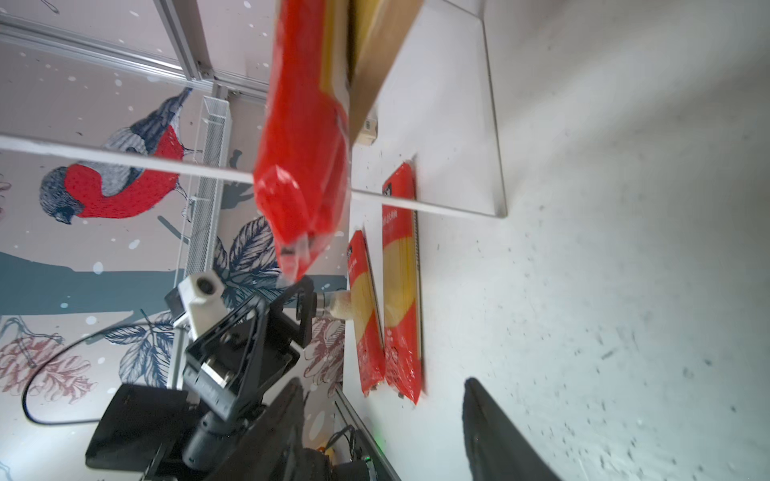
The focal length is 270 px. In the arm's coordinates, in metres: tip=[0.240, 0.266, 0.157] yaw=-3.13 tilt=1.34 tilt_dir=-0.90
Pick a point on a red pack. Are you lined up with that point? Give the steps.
Red pack: at (303, 164)
Where the gripper would land if it went straight down: (633, 378)
Gap right in the picture ≈ 0.032 m, after correcting for the viewing angle (in raw pixels, the point is left of the landing spot)
Gap up in the picture ≈ 0.058 m
Picture right, in the arm's axes = (cos(yaw), sin(yaw)) = (cos(-3.13), sin(-3.13)) = (-1.000, -0.012)
Picture up, in the arm's axes = (-sin(yaw), cos(yaw)) = (0.012, -1.000)
Move = gap right × picture right + gap up × picture up = 0.032 × (-1.000, -0.012) + 0.058 × (0.012, -1.000) = (-0.031, -0.058) m
New position = tip + move = (0.240, 0.266) + (-0.031, -0.058) = (0.209, 0.208) m
Length of the move = √((-0.031)² + (-0.058)²) = 0.066 m
Lined up (within 0.02 m)? 0.066 ≥ 0.02, so no
